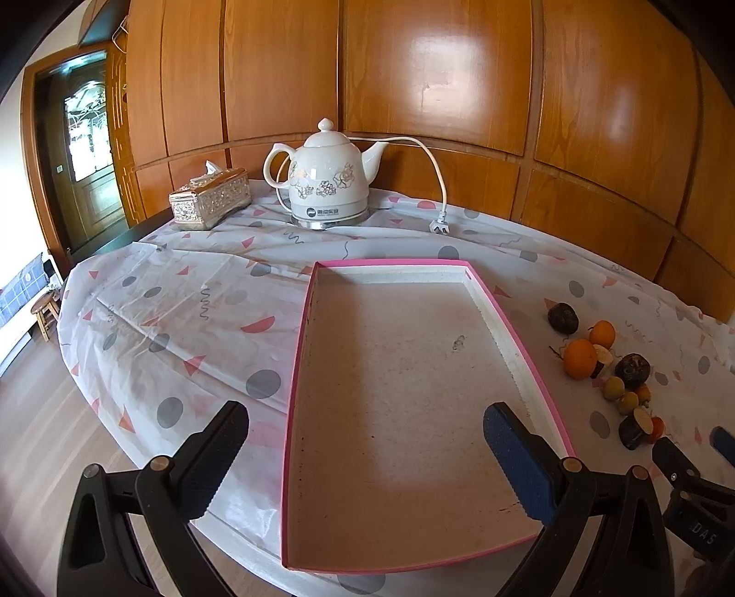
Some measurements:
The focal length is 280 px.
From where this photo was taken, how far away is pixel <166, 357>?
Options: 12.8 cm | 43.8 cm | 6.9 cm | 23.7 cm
23.7 cm
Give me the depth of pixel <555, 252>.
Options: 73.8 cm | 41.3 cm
41.3 cm
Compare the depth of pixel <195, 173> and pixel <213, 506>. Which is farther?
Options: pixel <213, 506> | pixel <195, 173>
pixel <195, 173>
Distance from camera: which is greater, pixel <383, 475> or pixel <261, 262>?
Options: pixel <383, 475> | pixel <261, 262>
pixel <261, 262>
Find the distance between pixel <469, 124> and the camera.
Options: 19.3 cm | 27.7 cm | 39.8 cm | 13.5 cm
39.8 cm
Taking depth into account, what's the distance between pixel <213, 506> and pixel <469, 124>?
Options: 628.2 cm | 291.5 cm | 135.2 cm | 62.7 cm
62.7 cm
